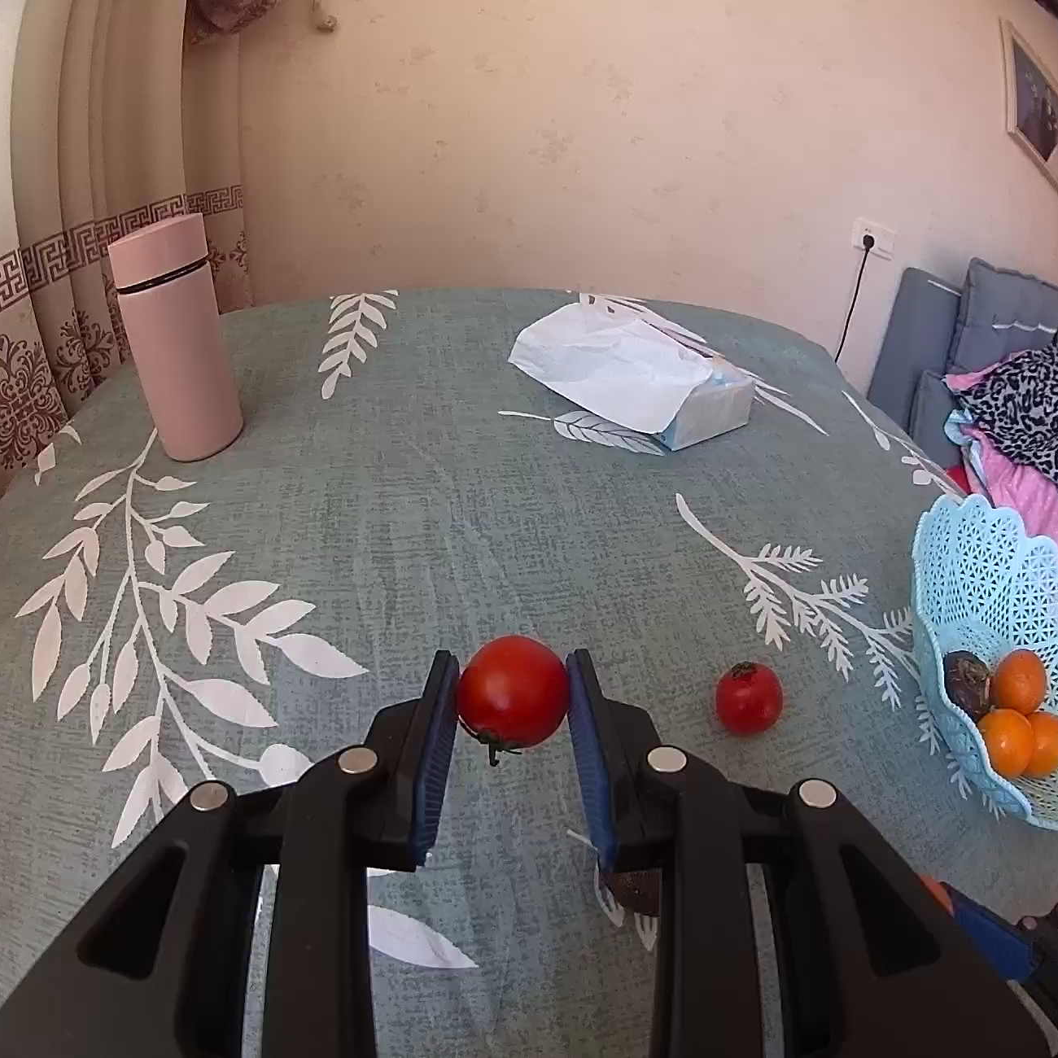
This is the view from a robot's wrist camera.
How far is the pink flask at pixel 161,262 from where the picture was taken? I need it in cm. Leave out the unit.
20.0

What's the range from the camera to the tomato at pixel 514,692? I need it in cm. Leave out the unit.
11.4

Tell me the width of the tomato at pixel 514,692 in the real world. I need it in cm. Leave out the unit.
2.9

